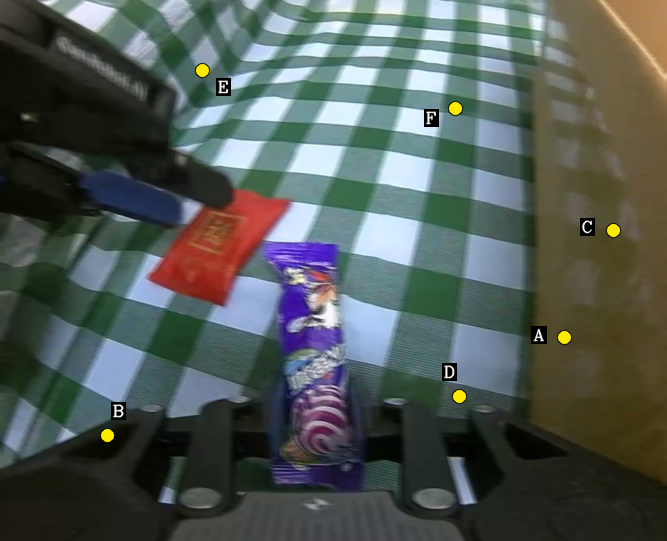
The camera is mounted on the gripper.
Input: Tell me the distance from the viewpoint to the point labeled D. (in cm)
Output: 16.3 cm
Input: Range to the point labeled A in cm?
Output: 12.8 cm
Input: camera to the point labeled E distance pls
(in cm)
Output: 33.9 cm
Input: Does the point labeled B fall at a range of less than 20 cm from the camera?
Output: Yes
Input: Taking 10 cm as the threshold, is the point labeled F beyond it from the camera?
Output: Yes
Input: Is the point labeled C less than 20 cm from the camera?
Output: Yes
